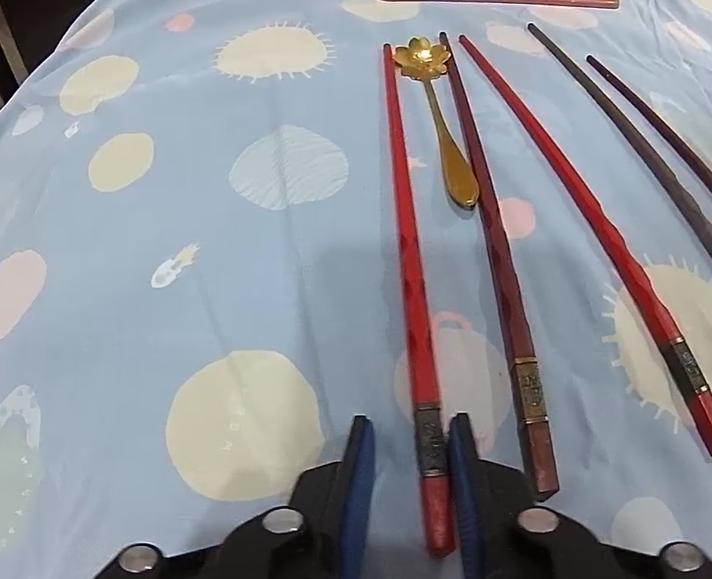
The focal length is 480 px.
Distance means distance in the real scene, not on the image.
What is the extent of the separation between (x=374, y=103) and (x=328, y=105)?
0.069ft

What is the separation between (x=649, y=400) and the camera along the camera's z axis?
125mm

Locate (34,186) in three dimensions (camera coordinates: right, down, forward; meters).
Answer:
(-0.160, -0.051, 0.196)

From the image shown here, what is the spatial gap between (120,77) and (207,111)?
8.4 centimetres

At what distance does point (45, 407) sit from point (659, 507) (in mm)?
192

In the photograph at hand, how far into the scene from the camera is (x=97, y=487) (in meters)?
0.12

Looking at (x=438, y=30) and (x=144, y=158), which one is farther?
(x=438, y=30)

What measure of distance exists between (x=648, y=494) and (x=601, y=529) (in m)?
0.02

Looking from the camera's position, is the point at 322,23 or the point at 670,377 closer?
the point at 670,377

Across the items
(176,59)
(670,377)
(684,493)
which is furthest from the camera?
(176,59)

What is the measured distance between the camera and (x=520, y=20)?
0.849 ft

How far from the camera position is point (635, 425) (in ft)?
0.40

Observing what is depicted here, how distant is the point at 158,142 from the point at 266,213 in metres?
0.08

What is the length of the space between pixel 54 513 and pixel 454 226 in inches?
6.46

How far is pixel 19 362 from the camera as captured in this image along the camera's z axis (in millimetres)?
142

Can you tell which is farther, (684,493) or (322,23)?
(322,23)

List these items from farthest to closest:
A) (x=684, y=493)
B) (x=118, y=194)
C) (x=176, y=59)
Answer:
(x=176, y=59) → (x=118, y=194) → (x=684, y=493)

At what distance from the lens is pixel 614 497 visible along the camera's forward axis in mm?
111

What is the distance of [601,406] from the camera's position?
0.413 ft

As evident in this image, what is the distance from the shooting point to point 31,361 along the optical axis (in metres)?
0.14

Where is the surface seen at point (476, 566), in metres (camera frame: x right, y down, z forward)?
(0.019, 0.047, 0.070)

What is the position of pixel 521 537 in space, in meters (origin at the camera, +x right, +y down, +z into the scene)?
(0.027, 0.042, 0.071)

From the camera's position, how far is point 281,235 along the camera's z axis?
0.552ft
